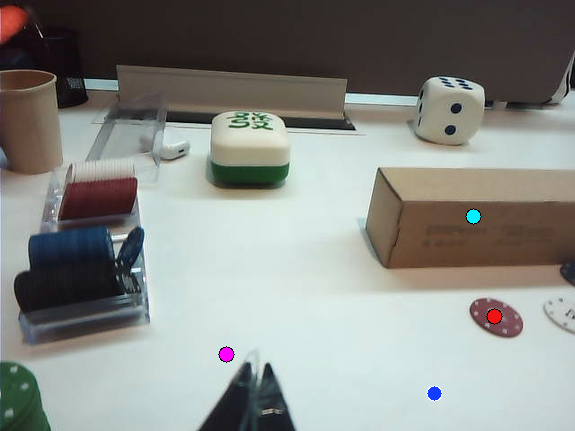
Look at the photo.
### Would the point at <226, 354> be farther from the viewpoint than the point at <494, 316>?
no

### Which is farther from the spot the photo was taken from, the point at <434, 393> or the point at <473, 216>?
the point at <473, 216>

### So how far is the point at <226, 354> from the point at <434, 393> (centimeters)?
13.2 cm

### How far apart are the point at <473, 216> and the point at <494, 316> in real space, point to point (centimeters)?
8.0 cm

